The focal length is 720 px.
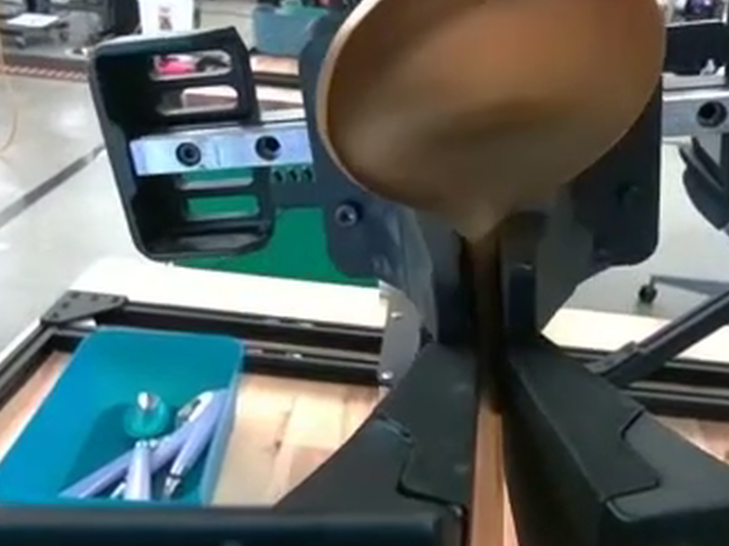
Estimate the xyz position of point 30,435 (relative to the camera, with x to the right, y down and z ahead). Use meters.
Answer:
(-0.223, 0.109, 0.508)

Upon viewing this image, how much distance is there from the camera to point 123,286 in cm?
78.2

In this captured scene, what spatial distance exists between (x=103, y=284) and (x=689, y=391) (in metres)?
0.600

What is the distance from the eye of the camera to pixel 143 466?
0.544 m

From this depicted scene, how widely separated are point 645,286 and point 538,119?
9.081 ft

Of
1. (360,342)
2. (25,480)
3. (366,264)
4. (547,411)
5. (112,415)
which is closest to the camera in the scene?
(547,411)

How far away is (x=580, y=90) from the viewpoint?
0.083 metres

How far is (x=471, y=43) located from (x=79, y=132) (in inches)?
172.09

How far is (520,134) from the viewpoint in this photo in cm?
8.7

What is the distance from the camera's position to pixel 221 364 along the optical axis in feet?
2.042

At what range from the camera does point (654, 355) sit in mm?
637

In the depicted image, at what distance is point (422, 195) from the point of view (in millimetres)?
93

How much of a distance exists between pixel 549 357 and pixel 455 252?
0.019m

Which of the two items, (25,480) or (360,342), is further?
(360,342)

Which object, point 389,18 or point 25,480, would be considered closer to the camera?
point 389,18

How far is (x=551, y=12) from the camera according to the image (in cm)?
7.9

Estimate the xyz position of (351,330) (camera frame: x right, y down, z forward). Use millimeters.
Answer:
(-12, 56, 724)

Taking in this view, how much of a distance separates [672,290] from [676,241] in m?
0.468

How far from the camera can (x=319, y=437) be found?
1.994ft

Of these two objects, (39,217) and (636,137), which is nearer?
(636,137)

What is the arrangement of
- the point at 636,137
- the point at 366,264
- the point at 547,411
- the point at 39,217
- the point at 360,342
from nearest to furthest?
the point at 547,411, the point at 636,137, the point at 366,264, the point at 360,342, the point at 39,217

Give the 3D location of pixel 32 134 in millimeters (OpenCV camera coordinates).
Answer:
(-1790, -753, 4000)
